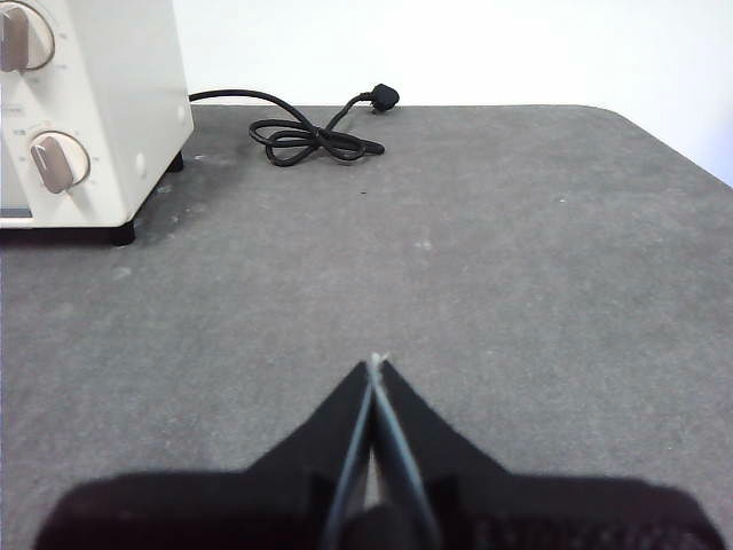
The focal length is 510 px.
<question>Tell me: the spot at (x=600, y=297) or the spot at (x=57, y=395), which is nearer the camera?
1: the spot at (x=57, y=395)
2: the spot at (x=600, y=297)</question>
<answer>1</answer>
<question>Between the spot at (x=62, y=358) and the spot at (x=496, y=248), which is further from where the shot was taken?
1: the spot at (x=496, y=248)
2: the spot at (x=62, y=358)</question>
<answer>1</answer>
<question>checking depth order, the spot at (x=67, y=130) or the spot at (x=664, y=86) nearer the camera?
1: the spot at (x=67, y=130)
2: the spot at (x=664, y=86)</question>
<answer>1</answer>
